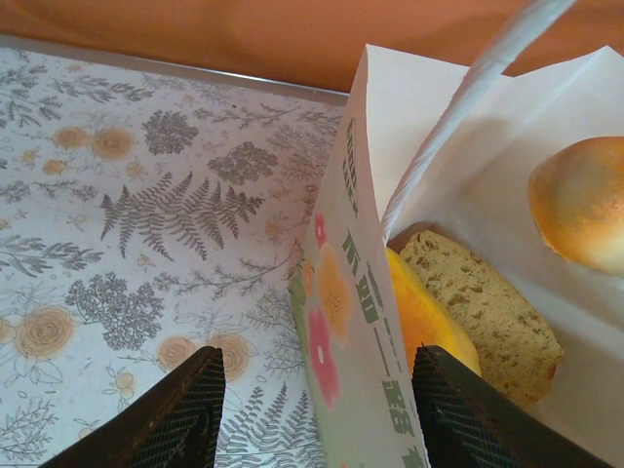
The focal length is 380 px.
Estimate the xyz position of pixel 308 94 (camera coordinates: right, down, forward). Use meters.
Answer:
(-0.005, -0.179, 0.490)

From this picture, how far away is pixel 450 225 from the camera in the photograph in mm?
264

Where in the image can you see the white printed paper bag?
(439, 127)

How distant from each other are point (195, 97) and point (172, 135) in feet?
0.205

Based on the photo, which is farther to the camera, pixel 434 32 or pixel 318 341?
pixel 434 32

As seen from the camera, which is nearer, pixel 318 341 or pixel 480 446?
pixel 480 446

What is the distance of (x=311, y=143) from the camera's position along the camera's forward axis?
0.447 m

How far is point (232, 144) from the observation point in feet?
1.394

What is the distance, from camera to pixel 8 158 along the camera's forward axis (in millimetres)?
366

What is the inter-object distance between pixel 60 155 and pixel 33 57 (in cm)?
14.4

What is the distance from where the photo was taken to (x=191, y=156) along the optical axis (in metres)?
0.407

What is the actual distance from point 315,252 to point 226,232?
167 millimetres

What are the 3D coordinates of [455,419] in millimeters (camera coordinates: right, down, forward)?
(27, 35, 71)

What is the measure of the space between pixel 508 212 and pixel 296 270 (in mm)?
159

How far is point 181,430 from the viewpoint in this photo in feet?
0.230

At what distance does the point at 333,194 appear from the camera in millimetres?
180

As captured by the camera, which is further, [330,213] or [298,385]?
[298,385]

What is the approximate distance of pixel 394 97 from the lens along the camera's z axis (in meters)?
0.143
